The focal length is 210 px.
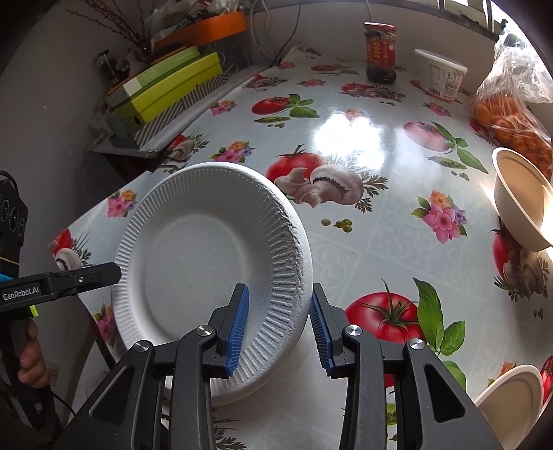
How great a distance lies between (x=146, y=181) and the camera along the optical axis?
282mm

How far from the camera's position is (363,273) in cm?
14.4

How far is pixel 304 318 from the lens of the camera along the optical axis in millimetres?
105

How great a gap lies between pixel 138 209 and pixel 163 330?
108mm

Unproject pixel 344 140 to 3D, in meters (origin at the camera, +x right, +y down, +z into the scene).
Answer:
(0.080, -0.111, 0.225)

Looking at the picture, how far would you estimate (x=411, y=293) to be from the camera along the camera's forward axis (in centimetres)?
12.7

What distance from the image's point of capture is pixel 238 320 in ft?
0.296

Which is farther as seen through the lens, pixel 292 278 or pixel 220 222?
pixel 220 222

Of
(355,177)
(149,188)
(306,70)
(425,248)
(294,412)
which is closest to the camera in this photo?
(294,412)

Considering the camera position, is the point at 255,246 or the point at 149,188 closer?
the point at 255,246

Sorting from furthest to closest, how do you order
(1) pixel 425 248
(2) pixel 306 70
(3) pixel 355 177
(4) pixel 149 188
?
(2) pixel 306 70, (4) pixel 149 188, (3) pixel 355 177, (1) pixel 425 248

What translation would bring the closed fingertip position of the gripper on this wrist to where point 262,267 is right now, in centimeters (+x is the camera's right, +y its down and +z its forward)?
(-1.0, -1.6, 0.2)

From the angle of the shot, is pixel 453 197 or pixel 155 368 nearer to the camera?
pixel 155 368

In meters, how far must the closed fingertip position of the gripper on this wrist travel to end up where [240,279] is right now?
0.026

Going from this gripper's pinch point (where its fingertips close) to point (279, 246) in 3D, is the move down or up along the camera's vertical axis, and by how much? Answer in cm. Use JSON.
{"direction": "up", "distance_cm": 3.0}

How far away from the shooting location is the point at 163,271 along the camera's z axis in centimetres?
15.3

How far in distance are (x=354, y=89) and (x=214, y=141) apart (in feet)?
0.882

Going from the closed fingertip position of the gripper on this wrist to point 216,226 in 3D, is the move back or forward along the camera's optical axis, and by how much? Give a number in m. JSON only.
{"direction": "forward", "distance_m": 0.024}

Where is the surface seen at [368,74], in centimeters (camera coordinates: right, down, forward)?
(19.2, -33.5, 31.8)

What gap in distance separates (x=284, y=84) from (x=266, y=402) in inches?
19.37

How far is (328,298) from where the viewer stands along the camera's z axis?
0.141 m

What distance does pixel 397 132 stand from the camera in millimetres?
218

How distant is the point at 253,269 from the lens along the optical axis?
13.4 centimetres

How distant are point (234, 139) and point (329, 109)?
0.148 meters

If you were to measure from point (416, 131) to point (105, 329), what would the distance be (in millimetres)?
452

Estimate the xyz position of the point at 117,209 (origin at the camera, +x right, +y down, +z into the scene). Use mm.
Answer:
(-237, -38, 251)

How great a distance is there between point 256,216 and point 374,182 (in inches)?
4.82
